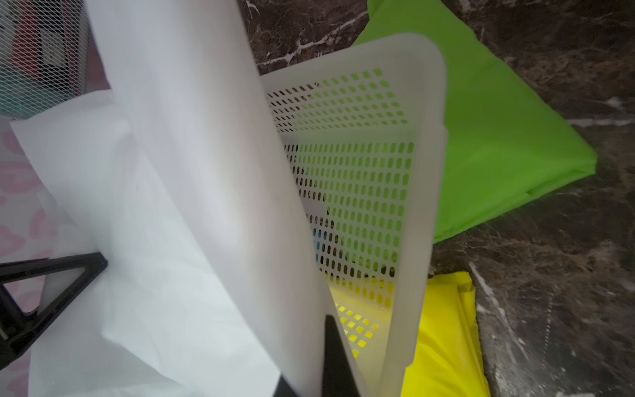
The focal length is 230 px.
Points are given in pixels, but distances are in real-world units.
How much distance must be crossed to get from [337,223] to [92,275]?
0.242m

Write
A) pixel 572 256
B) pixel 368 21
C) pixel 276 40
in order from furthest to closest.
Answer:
pixel 276 40 → pixel 368 21 → pixel 572 256

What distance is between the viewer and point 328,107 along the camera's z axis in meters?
0.257

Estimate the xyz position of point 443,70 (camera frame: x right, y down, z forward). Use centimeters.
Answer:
(7.7, -7.4, 14.6)

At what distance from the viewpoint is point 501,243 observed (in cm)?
23.0

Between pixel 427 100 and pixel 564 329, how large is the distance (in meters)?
0.219

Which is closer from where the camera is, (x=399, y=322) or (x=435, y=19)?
(x=399, y=322)

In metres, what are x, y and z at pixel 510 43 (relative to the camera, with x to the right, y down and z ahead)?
(0.183, -0.138, 0.227)

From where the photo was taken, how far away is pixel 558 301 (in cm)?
20.5

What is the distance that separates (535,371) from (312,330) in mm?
256

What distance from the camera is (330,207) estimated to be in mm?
313

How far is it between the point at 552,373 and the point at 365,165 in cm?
24.2

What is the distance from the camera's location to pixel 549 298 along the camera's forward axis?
0.685 ft

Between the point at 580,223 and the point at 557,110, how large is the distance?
0.301ft

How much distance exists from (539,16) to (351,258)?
0.927ft

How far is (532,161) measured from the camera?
19.9 centimetres

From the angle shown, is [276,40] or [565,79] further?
[276,40]

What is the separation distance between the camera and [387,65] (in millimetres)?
181

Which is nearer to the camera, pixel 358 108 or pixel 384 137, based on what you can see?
pixel 358 108

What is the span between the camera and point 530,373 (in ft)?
0.703

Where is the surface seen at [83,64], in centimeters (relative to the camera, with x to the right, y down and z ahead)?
(-35.5, -18.9, 34.1)

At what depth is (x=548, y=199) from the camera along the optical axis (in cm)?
21.1

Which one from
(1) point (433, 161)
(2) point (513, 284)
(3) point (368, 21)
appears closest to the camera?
(1) point (433, 161)
